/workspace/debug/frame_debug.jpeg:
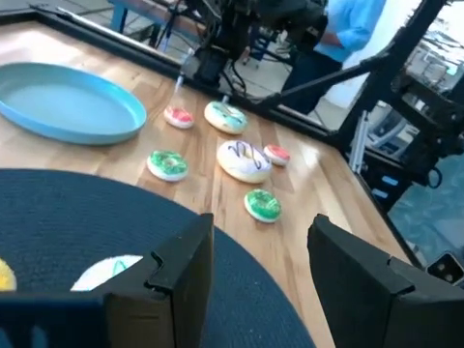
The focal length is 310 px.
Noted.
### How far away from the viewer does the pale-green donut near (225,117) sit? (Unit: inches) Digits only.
22.6

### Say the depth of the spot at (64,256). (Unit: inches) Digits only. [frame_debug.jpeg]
9.6

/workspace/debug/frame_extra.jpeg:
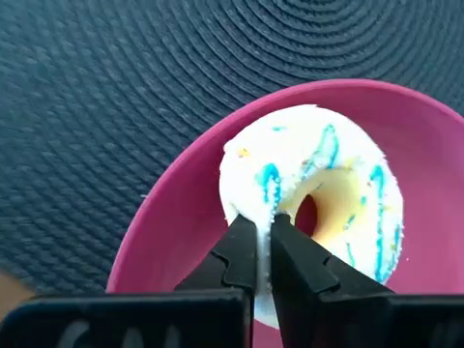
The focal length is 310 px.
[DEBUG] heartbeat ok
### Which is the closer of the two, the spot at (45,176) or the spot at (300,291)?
spot at (300,291)

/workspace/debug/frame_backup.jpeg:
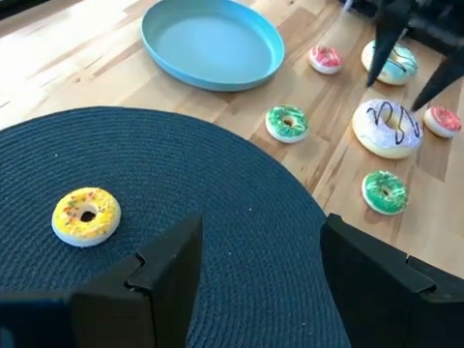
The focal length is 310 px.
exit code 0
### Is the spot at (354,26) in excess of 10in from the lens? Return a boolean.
true

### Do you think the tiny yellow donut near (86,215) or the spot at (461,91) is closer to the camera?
tiny yellow donut near (86,215)

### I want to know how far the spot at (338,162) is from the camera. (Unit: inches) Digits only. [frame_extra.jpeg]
4.4

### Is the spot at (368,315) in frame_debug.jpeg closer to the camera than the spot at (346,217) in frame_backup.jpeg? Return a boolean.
true

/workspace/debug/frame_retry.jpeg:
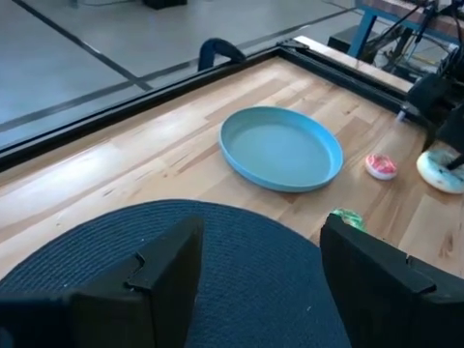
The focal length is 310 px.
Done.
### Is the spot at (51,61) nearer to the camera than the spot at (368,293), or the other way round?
spot at (368,293)

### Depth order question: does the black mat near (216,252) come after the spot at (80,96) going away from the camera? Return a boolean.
false

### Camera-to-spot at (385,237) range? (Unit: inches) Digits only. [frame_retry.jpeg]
15.4

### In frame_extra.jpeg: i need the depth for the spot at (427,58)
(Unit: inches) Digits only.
6.4

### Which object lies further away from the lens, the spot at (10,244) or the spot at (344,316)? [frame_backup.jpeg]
spot at (10,244)

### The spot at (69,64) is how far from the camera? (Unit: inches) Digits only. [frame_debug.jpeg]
21.2

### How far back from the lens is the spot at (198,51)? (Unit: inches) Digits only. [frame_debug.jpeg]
27.4

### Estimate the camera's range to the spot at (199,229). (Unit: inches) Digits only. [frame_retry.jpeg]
3.7

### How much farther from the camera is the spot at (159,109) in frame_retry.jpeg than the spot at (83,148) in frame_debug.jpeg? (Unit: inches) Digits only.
6.2

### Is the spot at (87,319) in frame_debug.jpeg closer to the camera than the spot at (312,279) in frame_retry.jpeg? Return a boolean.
true

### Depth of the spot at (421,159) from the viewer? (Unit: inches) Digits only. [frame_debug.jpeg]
34.3

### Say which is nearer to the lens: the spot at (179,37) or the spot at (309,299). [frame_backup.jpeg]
spot at (309,299)

